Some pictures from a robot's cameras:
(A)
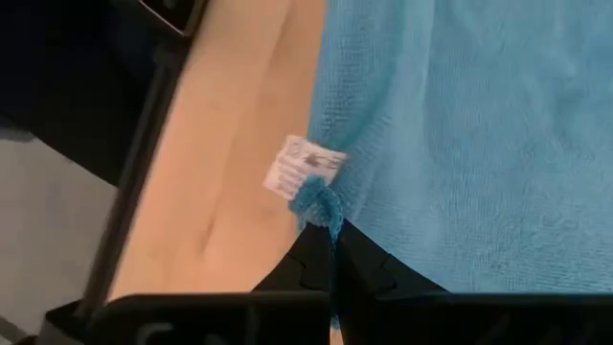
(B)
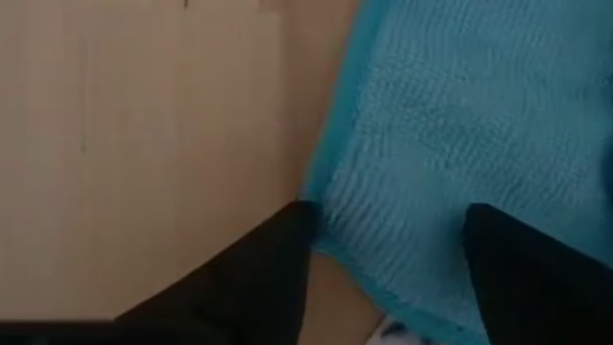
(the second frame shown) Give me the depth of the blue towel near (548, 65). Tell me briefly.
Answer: It's 10.4cm away.
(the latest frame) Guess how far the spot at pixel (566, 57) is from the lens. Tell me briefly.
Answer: About 10.5cm from the camera.
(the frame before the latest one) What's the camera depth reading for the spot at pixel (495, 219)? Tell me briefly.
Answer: 16.2cm, roughly.
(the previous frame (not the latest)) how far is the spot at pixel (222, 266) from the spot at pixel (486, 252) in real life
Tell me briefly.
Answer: I get 15.4cm.
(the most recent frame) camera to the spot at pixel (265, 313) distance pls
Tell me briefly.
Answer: I'd estimate 7.4cm.
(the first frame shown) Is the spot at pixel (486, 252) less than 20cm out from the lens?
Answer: yes
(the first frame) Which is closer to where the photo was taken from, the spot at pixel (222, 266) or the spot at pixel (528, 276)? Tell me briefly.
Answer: The spot at pixel (528, 276), by the look of it.
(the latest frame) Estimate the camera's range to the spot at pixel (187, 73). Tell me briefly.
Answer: Roughly 10.0cm from the viewpoint.
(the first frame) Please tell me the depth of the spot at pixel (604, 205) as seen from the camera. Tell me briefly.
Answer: That's 15.3cm.
